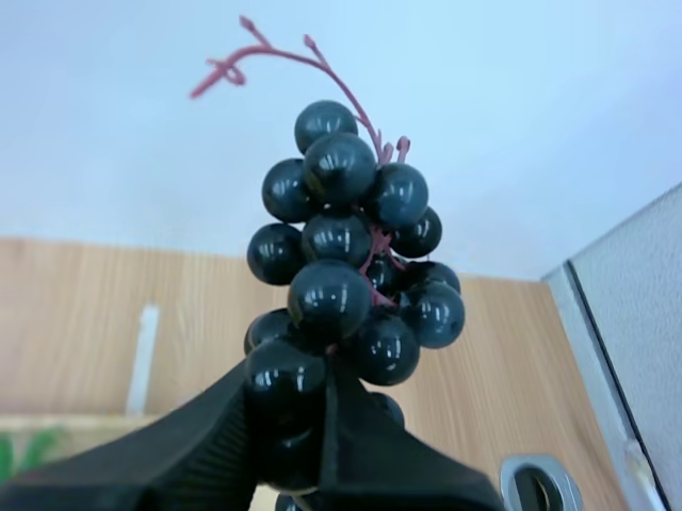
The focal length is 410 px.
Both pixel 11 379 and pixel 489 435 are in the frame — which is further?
pixel 489 435

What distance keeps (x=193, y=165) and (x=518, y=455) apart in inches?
14.75

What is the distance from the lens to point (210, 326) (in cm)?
35.8

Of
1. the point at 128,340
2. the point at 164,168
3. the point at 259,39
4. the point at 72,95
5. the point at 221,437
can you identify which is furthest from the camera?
the point at 128,340

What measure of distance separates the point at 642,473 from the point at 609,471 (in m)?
0.068

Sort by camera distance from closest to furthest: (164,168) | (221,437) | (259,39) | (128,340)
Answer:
1. (221,437)
2. (259,39)
3. (164,168)
4. (128,340)

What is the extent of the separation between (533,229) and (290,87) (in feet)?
0.916

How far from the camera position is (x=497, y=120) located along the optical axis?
273mm

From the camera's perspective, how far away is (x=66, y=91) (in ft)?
0.761

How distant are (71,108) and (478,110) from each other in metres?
0.249

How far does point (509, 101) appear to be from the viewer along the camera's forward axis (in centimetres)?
26.0

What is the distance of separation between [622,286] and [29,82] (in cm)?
50.4

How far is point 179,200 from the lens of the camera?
12.85 inches

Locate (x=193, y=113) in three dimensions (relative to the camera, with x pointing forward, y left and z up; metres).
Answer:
(0.252, 0.092, 0.090)

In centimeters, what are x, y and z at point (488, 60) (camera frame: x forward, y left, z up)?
(23.2, -8.2, 11.3)

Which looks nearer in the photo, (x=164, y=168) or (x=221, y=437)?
(x=221, y=437)

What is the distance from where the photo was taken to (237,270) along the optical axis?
1.281 ft

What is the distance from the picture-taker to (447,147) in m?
0.292

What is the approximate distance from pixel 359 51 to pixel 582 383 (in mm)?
411

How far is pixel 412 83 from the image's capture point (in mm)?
242

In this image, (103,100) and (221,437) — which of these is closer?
(221,437)

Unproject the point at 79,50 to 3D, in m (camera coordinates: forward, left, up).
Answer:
(0.211, 0.137, 0.108)

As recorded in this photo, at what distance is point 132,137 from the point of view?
0.266m
